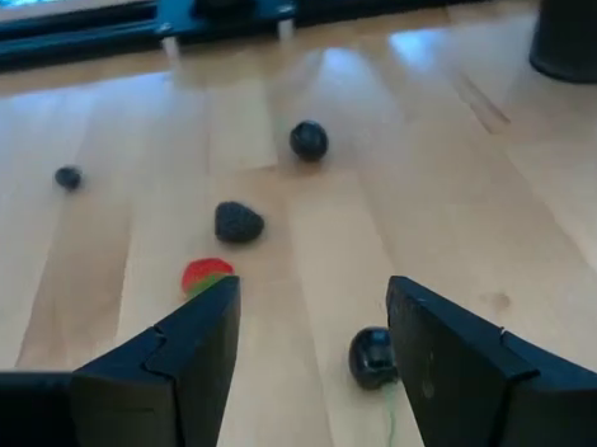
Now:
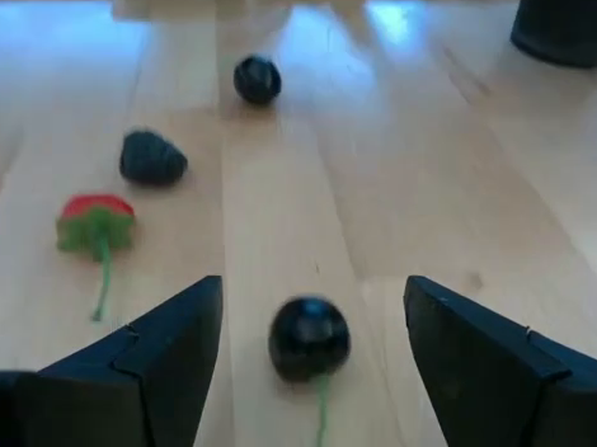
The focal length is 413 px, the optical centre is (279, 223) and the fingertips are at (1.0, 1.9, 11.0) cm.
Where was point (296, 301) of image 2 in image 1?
[366, 332]
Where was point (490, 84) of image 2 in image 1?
[509, 112]
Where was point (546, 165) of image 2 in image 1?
[561, 187]
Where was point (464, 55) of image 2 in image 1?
[483, 83]
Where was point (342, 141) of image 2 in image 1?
[384, 186]
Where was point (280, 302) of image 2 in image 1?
[355, 333]
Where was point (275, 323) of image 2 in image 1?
[351, 348]
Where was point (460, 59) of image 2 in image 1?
[480, 88]
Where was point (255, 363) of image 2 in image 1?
[340, 380]
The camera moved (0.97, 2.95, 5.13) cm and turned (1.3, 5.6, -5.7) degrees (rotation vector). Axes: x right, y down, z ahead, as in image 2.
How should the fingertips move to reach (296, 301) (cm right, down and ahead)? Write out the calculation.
Same point in image 1: (366, 332)
Lens distortion: small
With the camera's turn undone = (366, 332) rotated by (-1.3, -5.6, 5.7) degrees = (313, 347)
Parallax in y = 347 - 301 = 46 px
Pixels from centre = 347 - 223 = 124 px
Depth = (focal length * move down - pixels from centre * move ahead) / parallax = (413 * 2.95 - 124 * 5.13) / 46 = (1218.35 - 636.12) / 46 = 582.23 / 46 = 12.7 cm
Right of the camera = (x - centre x) * depth / focal length = (296 - 279) * 12.7 / 413 = 0.5 cm
Down from the camera = (y - centre y) * depth / focal length = (301 - 223) * 12.7 / 413 = 2.4 cm
Offset = (right, down, depth) - fingertips = (0.5, 2.4, 12.7) - (1.0, 1.9, 11.0) = (-0.5, 0.5, 1.7) cm
Between the fingers? maybe
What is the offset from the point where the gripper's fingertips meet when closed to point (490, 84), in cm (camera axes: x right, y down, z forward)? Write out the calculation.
Same point in image 1: (509, 112)
Lens distortion: small
With the camera's turn undone = (509, 112) rotated by (-1.3, -5.6, 5.7) degrees = (466, 147)
Parallax in y = 147 - 84 = 63 px
Pixels from centre = 147 - 223 = -76 px
Depth = (focal length * move down - pixels from centre * move ahead) / parallax = (413 * 2.95 - (-76) * 5.13) / 63 = (1218.35 - (-389.88)) / 63 = 1608.23 / 63 = 25.5 cm
Right of the camera: about 13.2 cm
Down from the camera: about -8.7 cm
Offset = (right, down, depth) - fingertips = (13.2, -8.7, 25.5) - (1.0, 1.9, 11.0) = (12.2, -10.6, 14.5) cm
Between the fingers? no
